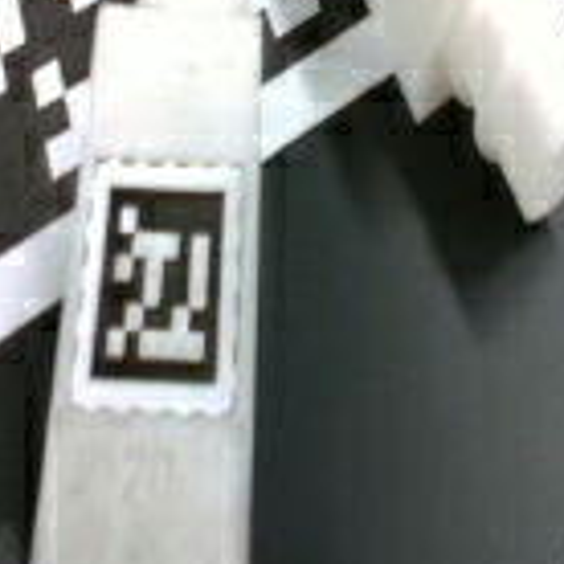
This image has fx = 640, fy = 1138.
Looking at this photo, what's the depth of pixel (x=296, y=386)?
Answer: Roughly 13.1 cm
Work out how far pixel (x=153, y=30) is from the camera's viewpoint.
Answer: Roughly 11.6 cm
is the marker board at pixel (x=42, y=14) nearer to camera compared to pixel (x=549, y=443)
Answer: Nope
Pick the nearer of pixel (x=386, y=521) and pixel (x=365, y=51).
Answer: Pixel (x=386, y=521)
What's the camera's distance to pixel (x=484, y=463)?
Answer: Roughly 12.8 cm
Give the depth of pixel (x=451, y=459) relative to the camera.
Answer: Roughly 12.8 cm
